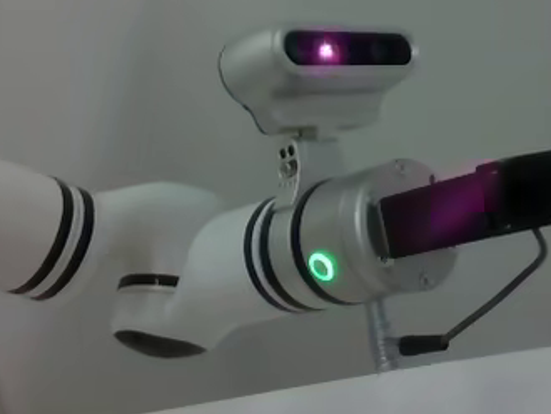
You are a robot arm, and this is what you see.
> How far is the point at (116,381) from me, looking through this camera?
97 cm
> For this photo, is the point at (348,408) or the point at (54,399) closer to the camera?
the point at (348,408)
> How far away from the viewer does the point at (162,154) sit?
91 cm
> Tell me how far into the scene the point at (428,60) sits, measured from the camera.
85 cm
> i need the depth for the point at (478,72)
84 cm
